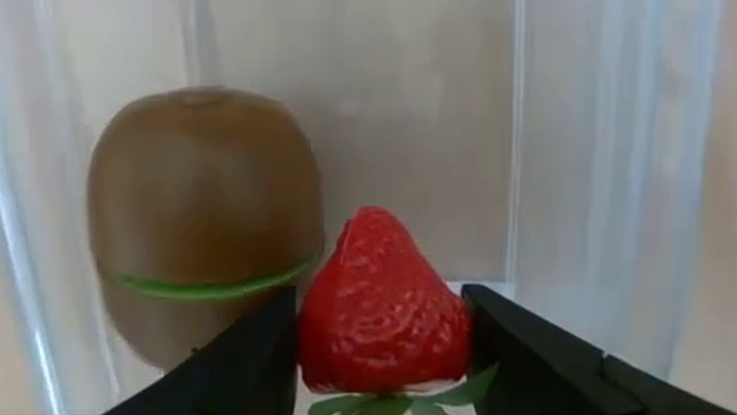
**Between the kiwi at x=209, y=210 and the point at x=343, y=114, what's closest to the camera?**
The kiwi at x=209, y=210.

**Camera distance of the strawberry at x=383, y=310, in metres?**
0.090 m.

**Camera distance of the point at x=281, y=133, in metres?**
0.111 m.

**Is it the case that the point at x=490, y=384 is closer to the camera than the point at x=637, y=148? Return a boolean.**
True

